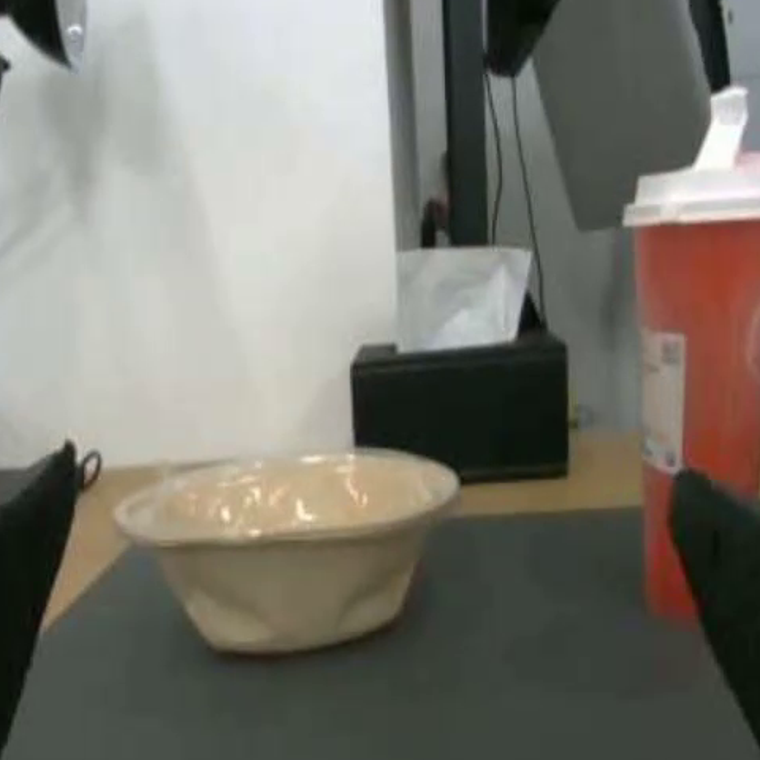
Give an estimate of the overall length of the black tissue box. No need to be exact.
Measured end to end, the black tissue box is approximately 20cm.
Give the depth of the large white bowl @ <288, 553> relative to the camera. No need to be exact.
Measured from the camera, the large white bowl @ <288, 553> is 42cm away.
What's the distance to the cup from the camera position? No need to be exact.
The distance between the lens and the cup is 38cm.
